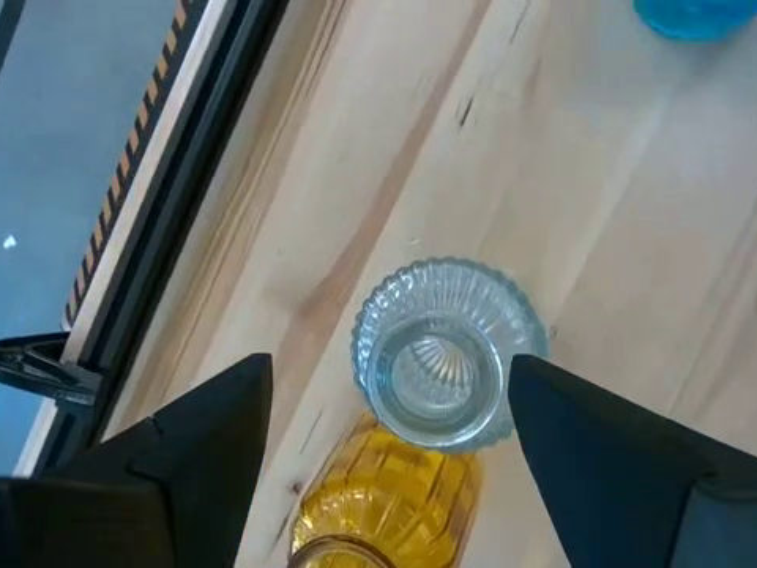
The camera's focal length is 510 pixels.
To bring the small amber vase located at <388, 504> horizontally closer to the blue vase located at <680, 22>, is moving it rightward in the image the wrong way?
[A] no
[B] yes

[A] no

If the robot clears objects from right to left in the image, which does it pick first, the blue vase located at <680, 22> or the small amber vase located at <388, 504>?
[A] the small amber vase
[B] the blue vase

[B] the blue vase

